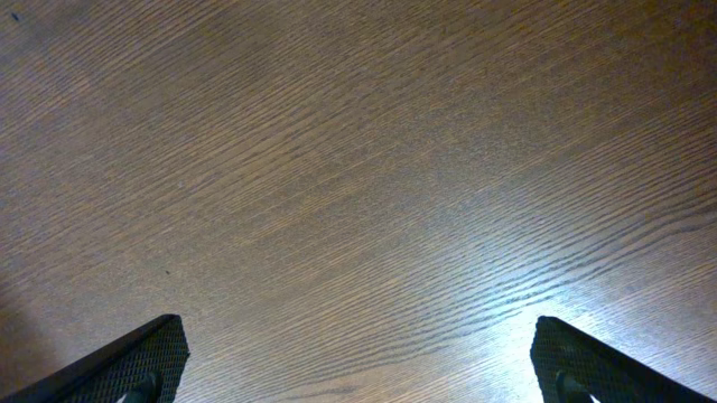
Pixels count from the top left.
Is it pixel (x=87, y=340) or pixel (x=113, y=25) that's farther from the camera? My answer is pixel (x=87, y=340).
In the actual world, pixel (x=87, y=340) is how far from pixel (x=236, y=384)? Close to 116 mm.
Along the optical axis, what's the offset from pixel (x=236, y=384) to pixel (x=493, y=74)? Approximately -42 mm.
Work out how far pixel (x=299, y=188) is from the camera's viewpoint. Roughly 246 mm from the viewpoint.
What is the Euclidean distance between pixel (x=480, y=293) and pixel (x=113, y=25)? Estimated: 302 mm.
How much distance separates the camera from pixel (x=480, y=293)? 256 mm or so.
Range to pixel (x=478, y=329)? The depth is 261 mm.
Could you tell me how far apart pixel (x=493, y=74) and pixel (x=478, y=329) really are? approx 176 mm
